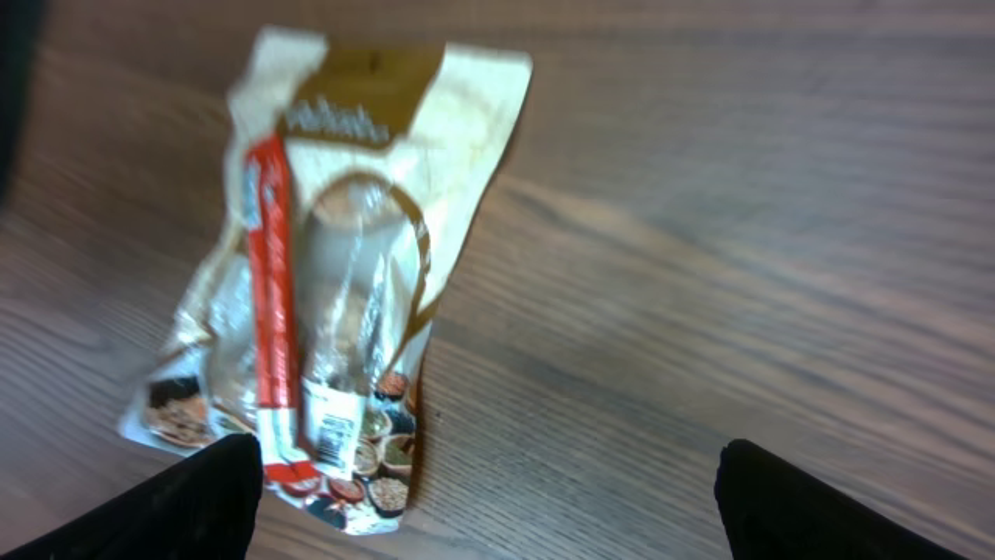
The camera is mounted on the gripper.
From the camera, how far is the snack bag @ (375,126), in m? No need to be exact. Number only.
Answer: 0.22
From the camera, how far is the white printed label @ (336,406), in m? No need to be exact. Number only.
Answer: 0.22
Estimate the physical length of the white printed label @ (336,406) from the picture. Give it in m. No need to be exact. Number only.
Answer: 0.04
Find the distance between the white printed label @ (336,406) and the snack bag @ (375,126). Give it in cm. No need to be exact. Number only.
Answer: 12
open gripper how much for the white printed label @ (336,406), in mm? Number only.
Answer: 24
